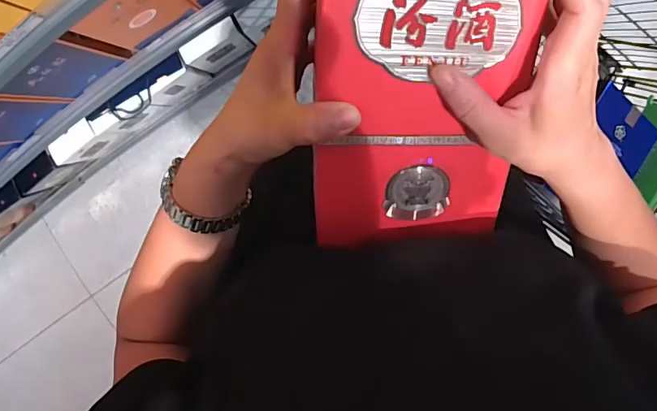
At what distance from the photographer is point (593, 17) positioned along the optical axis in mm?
221

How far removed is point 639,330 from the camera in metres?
0.247

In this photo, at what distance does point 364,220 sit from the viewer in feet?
1.133

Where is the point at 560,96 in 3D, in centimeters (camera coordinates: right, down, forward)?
(12.6, -5.9, 24.8)

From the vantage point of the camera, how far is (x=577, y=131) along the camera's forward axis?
0.268 m

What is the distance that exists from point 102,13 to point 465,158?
1.770ft

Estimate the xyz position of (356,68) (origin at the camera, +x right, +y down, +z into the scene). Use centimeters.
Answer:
(1.5, -7.6, 27.2)

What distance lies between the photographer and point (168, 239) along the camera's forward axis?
0.365 meters

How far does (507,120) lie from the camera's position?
268 millimetres

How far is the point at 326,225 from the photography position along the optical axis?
354 millimetres

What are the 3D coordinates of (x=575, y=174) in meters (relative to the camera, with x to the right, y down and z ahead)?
(0.154, -0.017, 0.289)

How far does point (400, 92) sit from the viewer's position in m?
0.284

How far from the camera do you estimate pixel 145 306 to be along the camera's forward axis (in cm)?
37.9
